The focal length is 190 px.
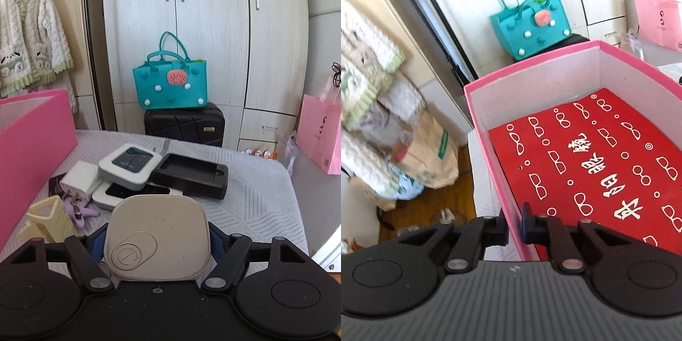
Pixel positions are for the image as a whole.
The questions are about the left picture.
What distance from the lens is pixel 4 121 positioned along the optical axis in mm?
301

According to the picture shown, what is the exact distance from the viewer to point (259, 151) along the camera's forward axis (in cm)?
111.7

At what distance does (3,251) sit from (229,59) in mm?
1063

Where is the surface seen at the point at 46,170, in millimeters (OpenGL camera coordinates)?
(-177, 3, -238)

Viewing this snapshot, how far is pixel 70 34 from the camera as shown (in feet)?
2.761

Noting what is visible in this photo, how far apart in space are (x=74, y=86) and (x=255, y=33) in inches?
43.48

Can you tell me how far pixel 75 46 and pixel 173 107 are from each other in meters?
0.744

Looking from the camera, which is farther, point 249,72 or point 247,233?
point 249,72

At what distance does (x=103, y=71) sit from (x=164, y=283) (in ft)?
4.090

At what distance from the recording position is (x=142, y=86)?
775 millimetres

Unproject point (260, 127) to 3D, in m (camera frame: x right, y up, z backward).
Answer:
(0.522, 0.256, -1.034)

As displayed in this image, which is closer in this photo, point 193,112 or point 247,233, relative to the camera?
point 247,233

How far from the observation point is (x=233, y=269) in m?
0.063

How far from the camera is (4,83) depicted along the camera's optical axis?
0.587 metres

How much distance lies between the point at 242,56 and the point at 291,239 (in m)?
0.934

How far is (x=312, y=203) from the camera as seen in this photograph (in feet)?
2.466

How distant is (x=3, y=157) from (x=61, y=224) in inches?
4.29

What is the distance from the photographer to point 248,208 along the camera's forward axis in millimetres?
218

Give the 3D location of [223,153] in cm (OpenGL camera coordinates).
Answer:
(8.7, 2.8, -31.0)

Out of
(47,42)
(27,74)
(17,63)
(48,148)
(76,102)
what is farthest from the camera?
(76,102)

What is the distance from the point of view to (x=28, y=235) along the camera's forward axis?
14.3 cm

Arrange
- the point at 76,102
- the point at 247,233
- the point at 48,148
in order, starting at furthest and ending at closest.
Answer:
1. the point at 76,102
2. the point at 48,148
3. the point at 247,233

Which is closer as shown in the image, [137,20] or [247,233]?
[247,233]
